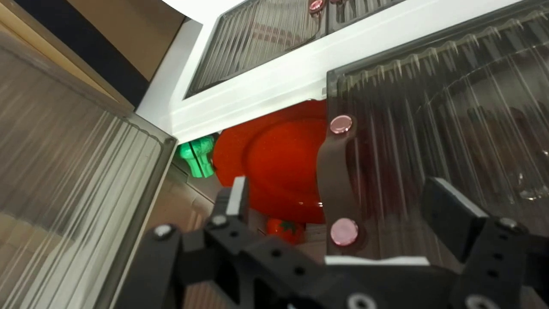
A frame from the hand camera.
Answer this for the image: the point at (233, 196) closer to the camera than the point at (59, 179)? Return a boolean.
True
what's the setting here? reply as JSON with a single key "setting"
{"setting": "inside a cabinet with an open door"}
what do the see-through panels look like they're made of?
They look like clear ribbed plastic or glass.
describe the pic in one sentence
A black gripper reaches toward an open white-framed cabinet with ribbed translucent doors, with a red plate, a small green object and a small red object inside.
For this image, determine the depth of the red plate near (278, 159). (in metres) No need to be exact.
0.40 m.
